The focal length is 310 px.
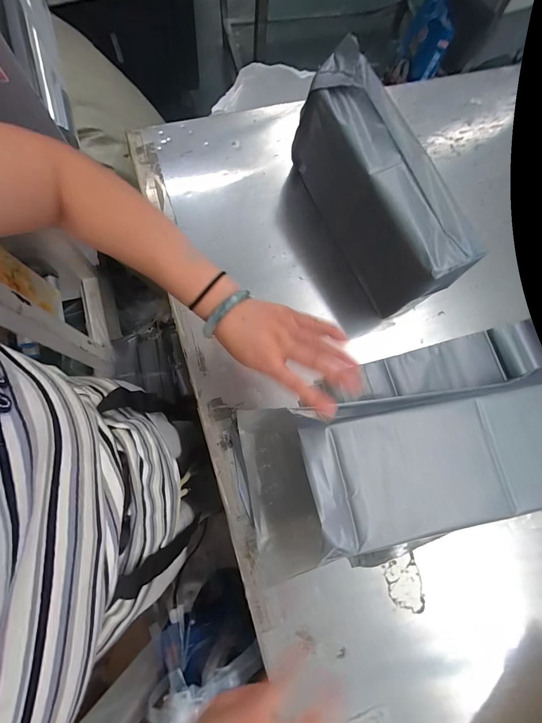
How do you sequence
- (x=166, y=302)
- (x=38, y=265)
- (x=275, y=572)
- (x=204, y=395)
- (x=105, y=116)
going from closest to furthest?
(x=275, y=572)
(x=204, y=395)
(x=105, y=116)
(x=38, y=265)
(x=166, y=302)

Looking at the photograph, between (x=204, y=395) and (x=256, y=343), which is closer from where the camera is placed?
(x=256, y=343)

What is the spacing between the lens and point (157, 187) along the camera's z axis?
496 millimetres

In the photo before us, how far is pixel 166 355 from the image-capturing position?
1.023 metres

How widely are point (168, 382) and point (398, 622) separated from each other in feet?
2.670

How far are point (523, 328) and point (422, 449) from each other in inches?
10.84

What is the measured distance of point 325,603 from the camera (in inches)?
15.60

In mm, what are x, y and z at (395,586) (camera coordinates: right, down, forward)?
(161, 290, 403)

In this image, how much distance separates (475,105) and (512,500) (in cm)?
62.5

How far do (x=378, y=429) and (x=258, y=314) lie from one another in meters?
0.177

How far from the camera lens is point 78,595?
192 mm

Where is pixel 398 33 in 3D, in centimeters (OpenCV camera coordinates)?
(61.6, -157.8, 150.9)

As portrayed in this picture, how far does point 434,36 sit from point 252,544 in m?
1.898

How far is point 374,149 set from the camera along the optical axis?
1.201 ft

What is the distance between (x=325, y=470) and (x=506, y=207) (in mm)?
536

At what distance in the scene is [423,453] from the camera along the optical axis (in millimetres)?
328

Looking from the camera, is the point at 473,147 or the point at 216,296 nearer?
the point at 216,296

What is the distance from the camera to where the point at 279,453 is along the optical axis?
426 mm

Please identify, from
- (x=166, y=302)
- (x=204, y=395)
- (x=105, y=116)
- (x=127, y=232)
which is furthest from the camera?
(x=166, y=302)

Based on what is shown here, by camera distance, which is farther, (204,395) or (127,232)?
(204,395)

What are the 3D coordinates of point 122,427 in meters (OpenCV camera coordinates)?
(-0.169, 0.075, 0.357)

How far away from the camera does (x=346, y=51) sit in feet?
1.227

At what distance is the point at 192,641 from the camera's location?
549 millimetres
